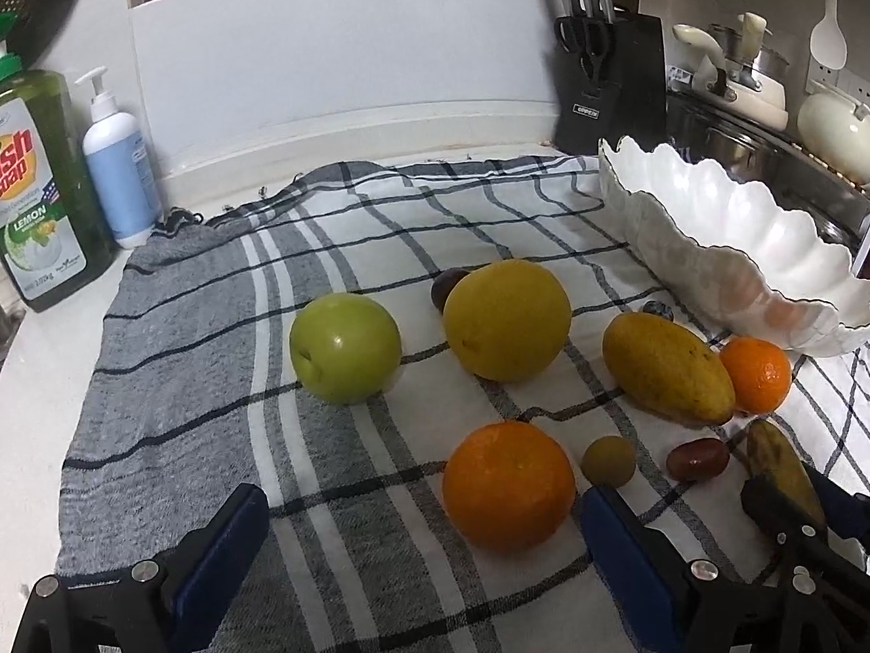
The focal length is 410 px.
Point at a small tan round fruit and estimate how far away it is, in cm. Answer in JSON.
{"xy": [610, 460], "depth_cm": 14.4}
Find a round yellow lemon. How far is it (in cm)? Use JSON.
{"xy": [508, 315], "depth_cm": 16.0}
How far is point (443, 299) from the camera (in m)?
0.216
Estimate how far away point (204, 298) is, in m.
0.239
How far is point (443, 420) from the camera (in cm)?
17.6
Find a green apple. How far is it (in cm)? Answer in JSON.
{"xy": [344, 341], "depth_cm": 15.6}
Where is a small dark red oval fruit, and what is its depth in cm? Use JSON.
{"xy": [697, 460], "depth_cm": 14.2}
